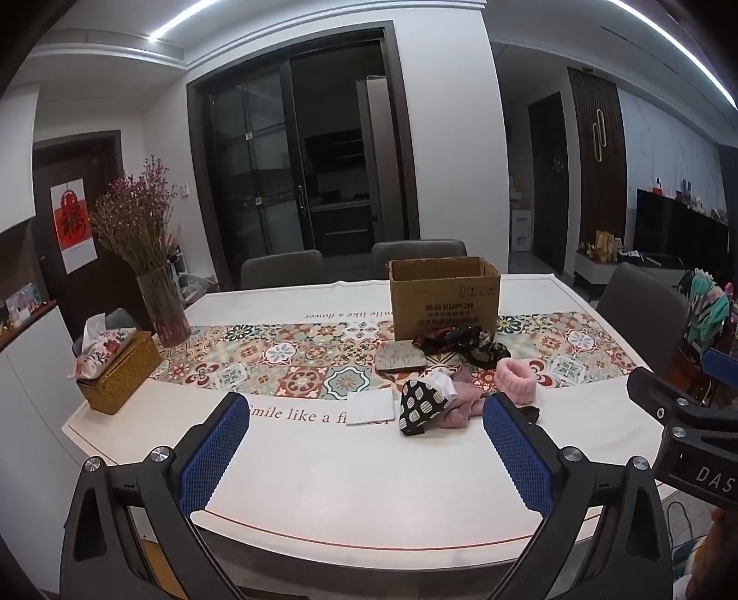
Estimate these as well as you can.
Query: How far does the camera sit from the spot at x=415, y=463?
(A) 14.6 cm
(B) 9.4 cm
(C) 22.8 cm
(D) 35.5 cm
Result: D
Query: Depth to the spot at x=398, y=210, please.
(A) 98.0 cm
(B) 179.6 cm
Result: B
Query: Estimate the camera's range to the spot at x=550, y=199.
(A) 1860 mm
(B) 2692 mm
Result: B
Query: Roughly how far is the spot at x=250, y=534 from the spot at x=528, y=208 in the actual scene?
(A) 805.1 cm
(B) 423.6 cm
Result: B
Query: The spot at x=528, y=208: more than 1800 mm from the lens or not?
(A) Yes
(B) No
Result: A
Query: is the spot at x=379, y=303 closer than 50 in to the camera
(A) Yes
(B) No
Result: A
